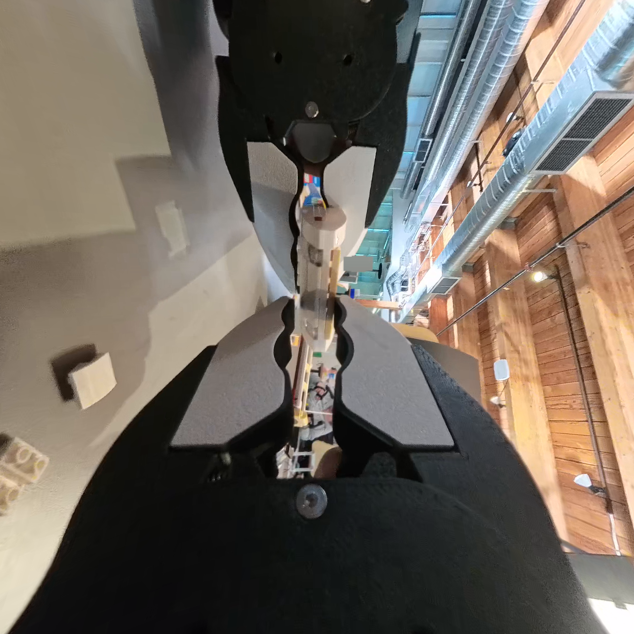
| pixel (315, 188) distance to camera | 20.0 in |
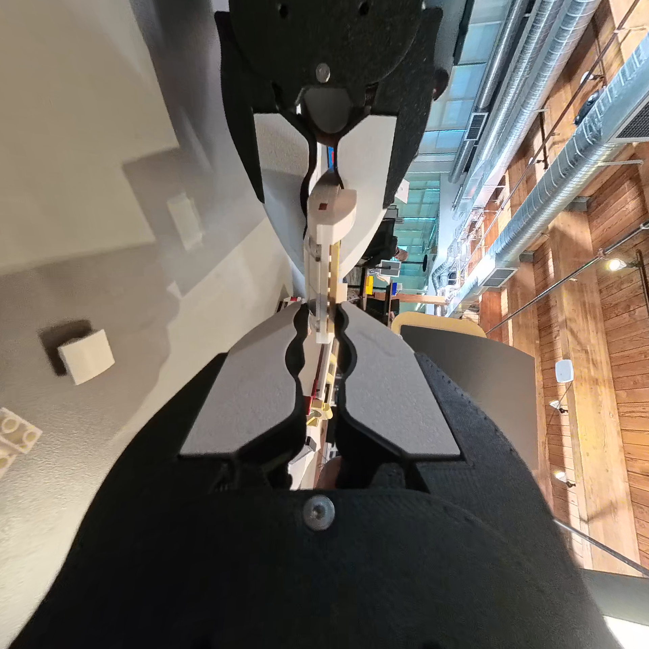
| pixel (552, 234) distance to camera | 140.0 in |
